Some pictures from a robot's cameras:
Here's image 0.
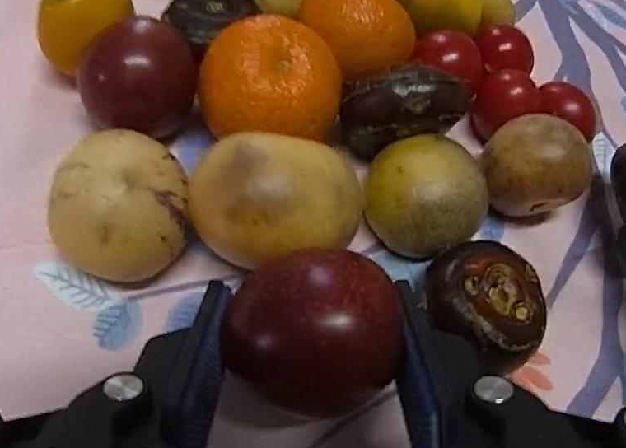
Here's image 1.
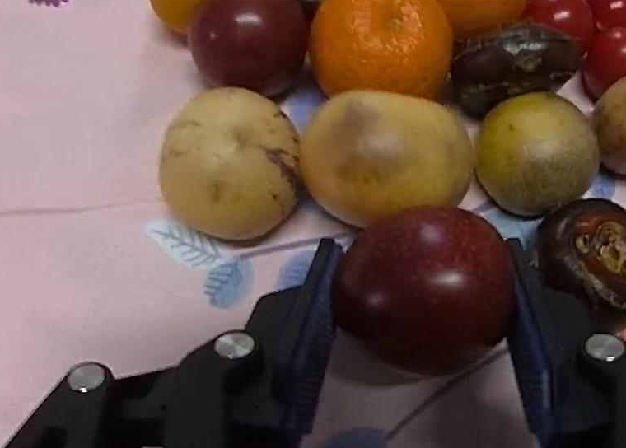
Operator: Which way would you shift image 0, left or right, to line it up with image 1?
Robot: right
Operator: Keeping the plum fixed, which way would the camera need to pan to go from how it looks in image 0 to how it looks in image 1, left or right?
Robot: left
